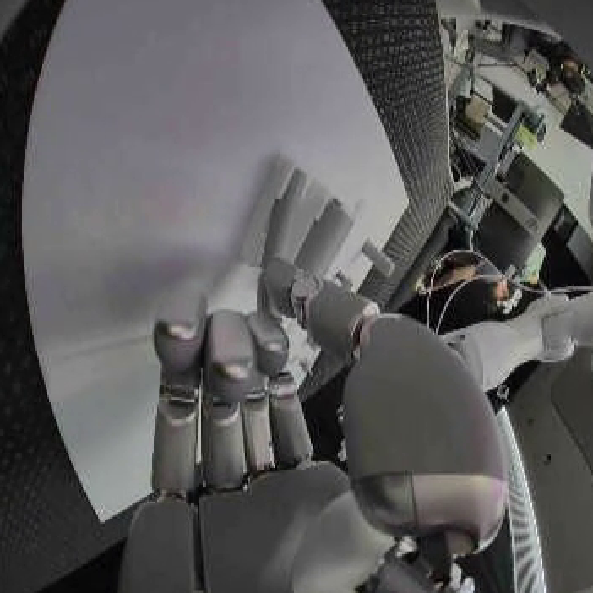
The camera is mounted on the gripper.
please estimate depth for the spot at pixel (318, 206) Answer: around 14.8 cm
distance camera the spot at pixel (267, 85) Answer: around 9.3 cm
how far away is the spot at pixel (303, 81) from the camera in this shot Answer: around 10.3 cm
